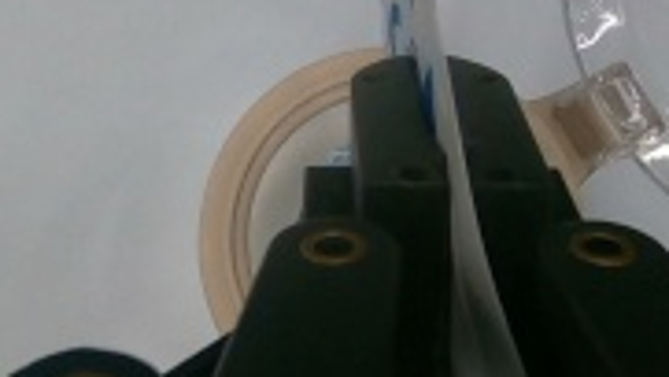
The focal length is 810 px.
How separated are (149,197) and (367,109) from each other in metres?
0.159

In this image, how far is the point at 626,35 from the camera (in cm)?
14.4

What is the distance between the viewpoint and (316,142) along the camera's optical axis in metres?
0.168

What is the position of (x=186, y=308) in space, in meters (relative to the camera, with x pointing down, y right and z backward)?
(0.036, -0.044, -0.248)

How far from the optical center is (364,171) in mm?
90

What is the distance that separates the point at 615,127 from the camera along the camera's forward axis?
154 mm

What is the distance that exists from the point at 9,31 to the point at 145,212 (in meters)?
0.071

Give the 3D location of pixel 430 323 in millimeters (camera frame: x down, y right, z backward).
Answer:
(15, 11, -90)

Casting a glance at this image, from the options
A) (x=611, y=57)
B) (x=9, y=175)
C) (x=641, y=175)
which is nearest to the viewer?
(x=611, y=57)

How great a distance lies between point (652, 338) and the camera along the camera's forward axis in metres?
0.065

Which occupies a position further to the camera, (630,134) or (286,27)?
(286,27)

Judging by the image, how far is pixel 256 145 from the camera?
0.161 metres

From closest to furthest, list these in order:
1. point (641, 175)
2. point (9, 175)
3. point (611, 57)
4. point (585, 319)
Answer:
1. point (585, 319)
2. point (611, 57)
3. point (9, 175)
4. point (641, 175)

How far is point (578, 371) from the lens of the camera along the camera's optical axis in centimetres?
6.8

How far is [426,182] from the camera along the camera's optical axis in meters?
0.087

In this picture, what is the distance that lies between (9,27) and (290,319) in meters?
0.215

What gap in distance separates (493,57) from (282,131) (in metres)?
0.127

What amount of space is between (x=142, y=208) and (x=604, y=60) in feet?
0.501

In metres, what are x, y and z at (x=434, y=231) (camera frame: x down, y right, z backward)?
(0.005, 0.011, -0.088)

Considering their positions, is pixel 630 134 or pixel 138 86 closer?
pixel 630 134

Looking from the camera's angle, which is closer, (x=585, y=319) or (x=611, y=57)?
(x=585, y=319)

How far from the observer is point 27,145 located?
0.248 metres

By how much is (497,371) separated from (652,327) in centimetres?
1.8
